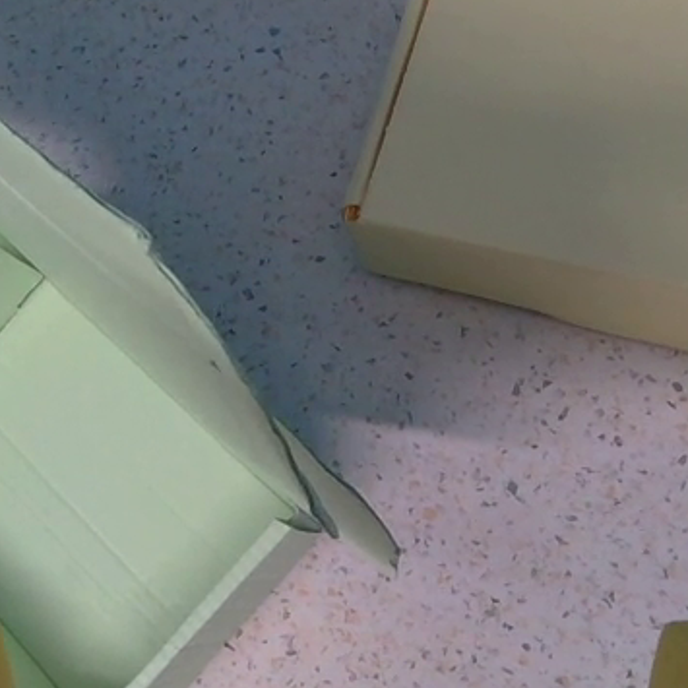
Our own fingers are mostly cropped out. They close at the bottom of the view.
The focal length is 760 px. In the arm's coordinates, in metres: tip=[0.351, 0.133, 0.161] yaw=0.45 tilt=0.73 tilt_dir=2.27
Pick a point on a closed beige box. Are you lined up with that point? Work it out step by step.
Closed beige box: pixel (654, 138)
Where the gripper would land, going straight down: (429, 604)
Offset right in the picture ≈ 0.070 m
Offset up in the picture ≈ 0.124 m
Picture right, in the arm's axes = (cos(yaw), sin(yaw)) = (cos(0.45), sin(0.45)) = (0.900, 0.435)
Picture up, in the arm's axes = (-sin(yaw), cos(yaw)) = (-0.435, 0.900)
Move = offset right × picture right + offset up × picture up = 0.070 × (0.900, 0.435) + 0.124 × (-0.435, 0.900) = (0.009, 0.142) m
New position = tip + move = (0.351, 0.133) + (0.009, 0.142) = (0.360, 0.275) m
Distance to move = √(0.009² + 0.142²) = 0.142 m
Lined up (within 0.02 m)? 0.142 ≥ 0.02, so no
